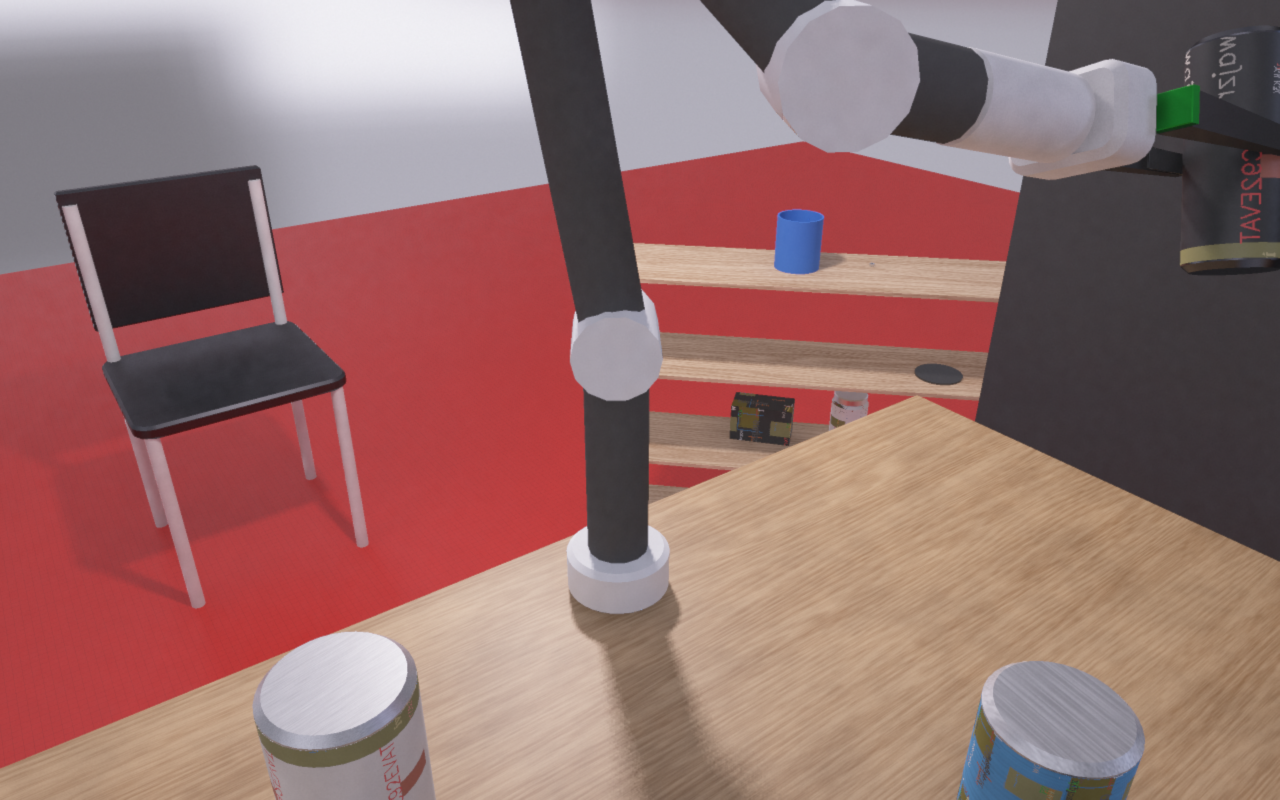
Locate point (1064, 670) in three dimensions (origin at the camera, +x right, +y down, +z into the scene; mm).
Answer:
(194, 124, 415)

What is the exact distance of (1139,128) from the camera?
431mm

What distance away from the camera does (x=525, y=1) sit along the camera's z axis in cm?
46.3

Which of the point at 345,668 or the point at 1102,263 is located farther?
the point at 1102,263

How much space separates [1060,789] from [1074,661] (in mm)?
244

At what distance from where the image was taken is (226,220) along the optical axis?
212.1 centimetres

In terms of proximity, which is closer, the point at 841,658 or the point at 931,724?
the point at 931,724

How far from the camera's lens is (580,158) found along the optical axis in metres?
0.50

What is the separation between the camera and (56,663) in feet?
6.12

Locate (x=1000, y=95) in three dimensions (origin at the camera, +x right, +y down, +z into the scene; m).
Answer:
(0.159, -0.135, 0.401)

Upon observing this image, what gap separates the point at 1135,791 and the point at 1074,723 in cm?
16.5

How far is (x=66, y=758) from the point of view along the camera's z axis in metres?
0.52

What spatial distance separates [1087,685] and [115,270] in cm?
215.8

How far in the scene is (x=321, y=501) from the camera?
2395 millimetres

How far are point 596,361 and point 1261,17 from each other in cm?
61.1

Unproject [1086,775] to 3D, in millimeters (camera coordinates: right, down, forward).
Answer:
(181, 152, 368)

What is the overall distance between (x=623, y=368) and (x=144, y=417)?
5.369 ft

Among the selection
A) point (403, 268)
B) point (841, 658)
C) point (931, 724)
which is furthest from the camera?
point (403, 268)

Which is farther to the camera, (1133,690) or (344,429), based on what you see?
(344,429)

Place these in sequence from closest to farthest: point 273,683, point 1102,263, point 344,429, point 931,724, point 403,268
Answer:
point 273,683, point 931,724, point 1102,263, point 344,429, point 403,268

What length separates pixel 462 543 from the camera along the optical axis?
2233mm

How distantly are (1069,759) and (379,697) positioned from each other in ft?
0.98

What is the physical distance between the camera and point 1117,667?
1.925 feet
